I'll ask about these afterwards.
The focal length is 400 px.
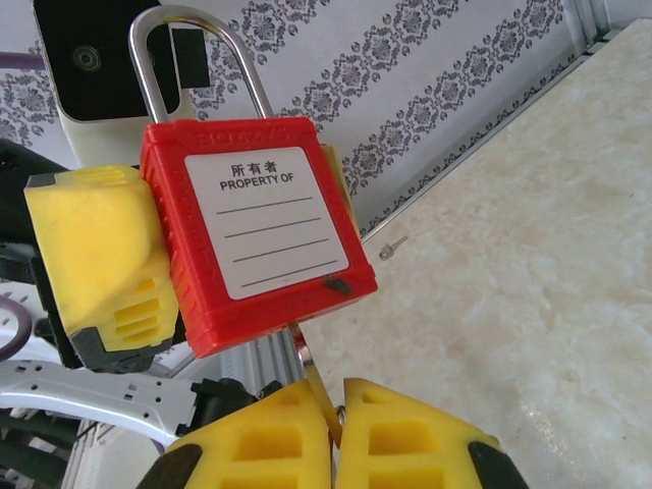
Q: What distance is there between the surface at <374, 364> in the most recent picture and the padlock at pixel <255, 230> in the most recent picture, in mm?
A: Approximately 469 millimeters.
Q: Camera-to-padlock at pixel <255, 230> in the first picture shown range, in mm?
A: 79 millimeters from the camera.
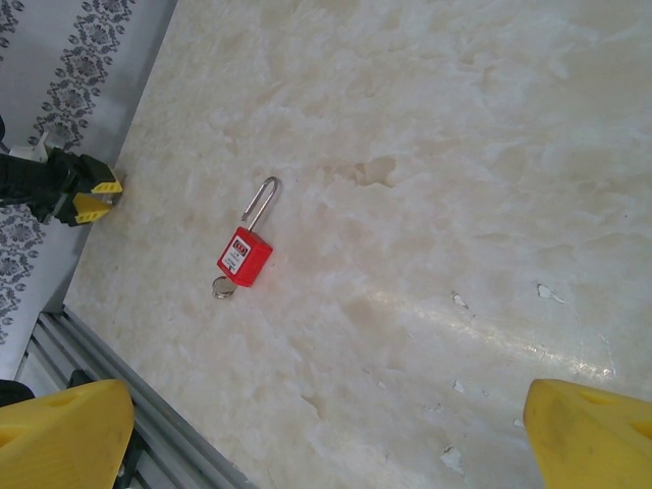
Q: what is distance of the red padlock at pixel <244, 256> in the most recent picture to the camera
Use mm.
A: The camera is 373 millimeters from the red padlock at pixel <244, 256> in the most recent picture.
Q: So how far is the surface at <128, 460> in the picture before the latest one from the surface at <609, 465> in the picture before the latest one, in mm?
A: About 625 millimeters apart.
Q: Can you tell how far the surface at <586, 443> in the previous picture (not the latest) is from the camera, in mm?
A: It's about 329 millimeters away.
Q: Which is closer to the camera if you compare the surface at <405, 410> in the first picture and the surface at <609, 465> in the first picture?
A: It looks like the surface at <405, 410> in the first picture is nearer.
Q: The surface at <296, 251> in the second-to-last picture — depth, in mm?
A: Approximately 81 millimeters.
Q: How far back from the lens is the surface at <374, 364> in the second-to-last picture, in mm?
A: Estimated at 516 millimeters.
